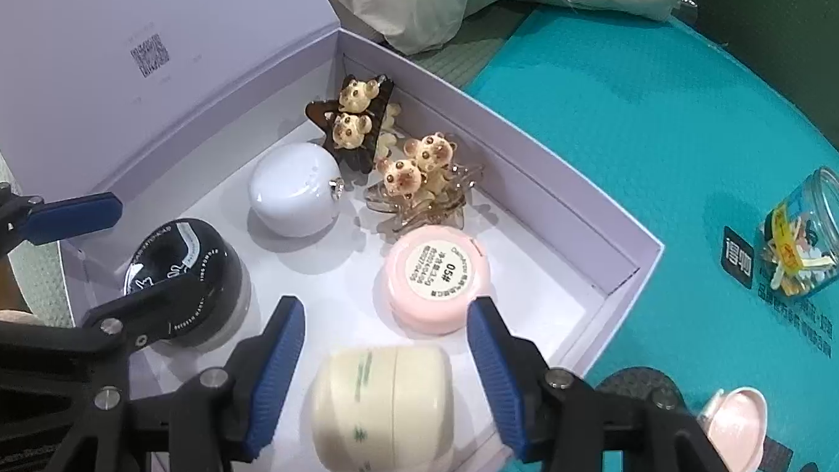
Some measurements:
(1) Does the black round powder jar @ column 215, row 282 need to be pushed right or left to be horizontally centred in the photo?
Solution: right
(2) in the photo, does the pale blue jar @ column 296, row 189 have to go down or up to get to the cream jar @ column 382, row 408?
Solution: down
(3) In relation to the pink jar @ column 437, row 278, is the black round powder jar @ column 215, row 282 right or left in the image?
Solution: left
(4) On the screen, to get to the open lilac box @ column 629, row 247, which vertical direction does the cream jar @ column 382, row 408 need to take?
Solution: up
